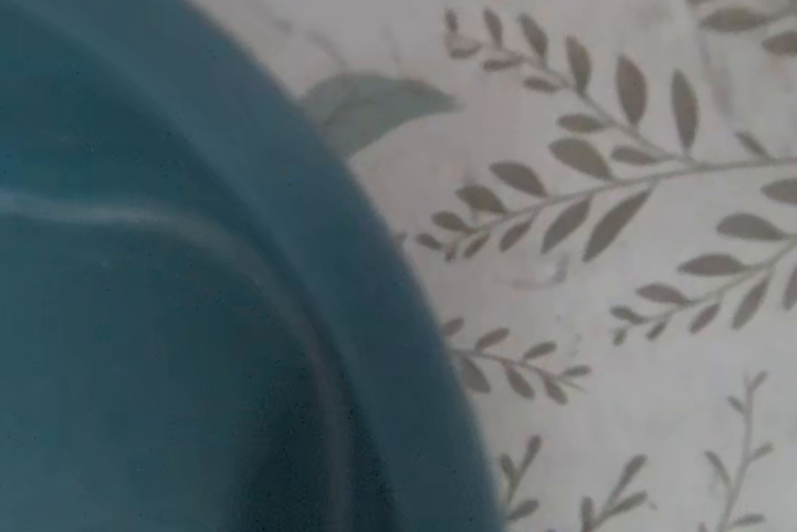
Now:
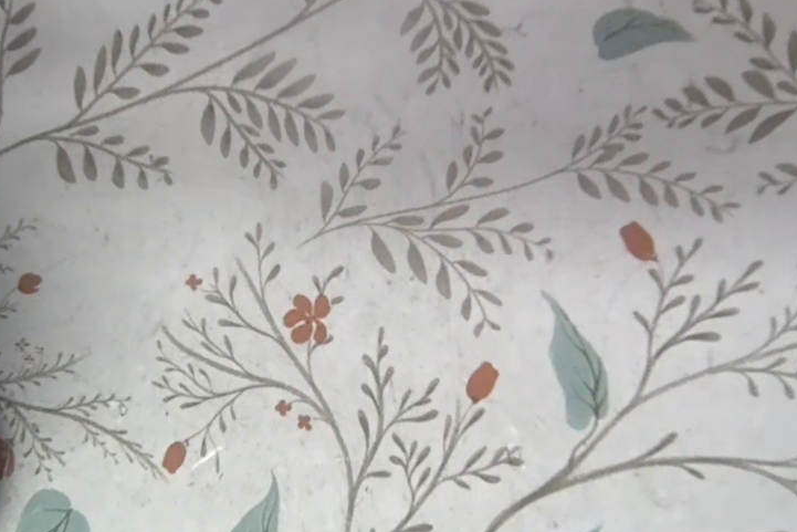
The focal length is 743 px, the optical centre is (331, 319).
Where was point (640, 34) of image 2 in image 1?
[371, 114]
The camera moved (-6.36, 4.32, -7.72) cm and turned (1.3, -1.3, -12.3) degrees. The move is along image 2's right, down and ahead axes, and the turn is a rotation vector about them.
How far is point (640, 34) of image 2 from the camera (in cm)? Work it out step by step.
Same point in image 1: (371, 114)
Lens distortion: small, but non-square pixels can throw off triangulation
Depth by eye ≈ 18.6 cm
